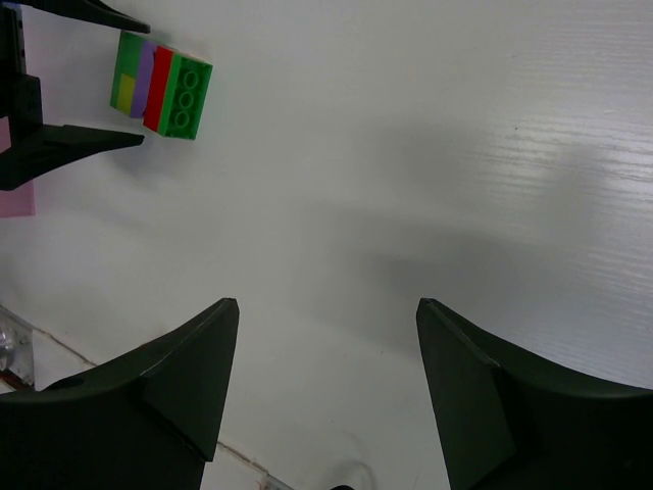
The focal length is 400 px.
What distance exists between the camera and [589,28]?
19.8 centimetres

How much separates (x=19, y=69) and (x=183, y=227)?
0.164 meters

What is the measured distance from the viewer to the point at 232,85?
0.315 metres

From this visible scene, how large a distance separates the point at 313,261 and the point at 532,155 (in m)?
0.161

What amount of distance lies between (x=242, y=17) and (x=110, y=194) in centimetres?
23.3

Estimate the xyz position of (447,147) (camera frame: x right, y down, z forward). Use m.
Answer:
(0.068, -0.062, 0.241)

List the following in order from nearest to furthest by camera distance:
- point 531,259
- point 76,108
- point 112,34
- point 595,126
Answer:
1. point 595,126
2. point 531,259
3. point 112,34
4. point 76,108

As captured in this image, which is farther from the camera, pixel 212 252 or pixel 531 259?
pixel 212 252

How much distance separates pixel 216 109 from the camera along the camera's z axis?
0.327 metres

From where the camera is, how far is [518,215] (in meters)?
0.227

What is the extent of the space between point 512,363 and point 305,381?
0.856ft

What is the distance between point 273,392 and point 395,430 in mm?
111

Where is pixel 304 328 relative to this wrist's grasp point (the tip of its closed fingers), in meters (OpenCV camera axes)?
(-0.020, 0.040, 0.168)

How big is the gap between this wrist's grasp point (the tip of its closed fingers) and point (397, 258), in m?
0.129

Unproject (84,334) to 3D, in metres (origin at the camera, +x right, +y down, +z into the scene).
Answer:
(-0.308, 0.104, 0.490)

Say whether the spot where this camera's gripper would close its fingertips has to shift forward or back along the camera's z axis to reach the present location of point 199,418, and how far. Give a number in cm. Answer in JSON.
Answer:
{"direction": "back", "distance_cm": 4.3}

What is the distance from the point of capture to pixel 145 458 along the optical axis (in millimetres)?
75

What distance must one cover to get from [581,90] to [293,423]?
0.310 meters

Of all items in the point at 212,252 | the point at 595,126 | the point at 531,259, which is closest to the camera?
the point at 595,126

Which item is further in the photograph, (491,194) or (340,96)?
(340,96)

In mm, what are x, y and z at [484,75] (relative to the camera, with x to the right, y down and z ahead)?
(85, -99, 225)

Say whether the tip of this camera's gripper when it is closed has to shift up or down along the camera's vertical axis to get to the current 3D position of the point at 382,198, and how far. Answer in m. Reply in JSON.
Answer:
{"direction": "up", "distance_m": 0.056}

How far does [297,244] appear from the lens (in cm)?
30.7

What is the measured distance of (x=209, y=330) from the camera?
4.52 inches

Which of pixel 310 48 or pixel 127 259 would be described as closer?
pixel 310 48

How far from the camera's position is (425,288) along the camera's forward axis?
0.858ft

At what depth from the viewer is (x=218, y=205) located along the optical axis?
34.2 centimetres
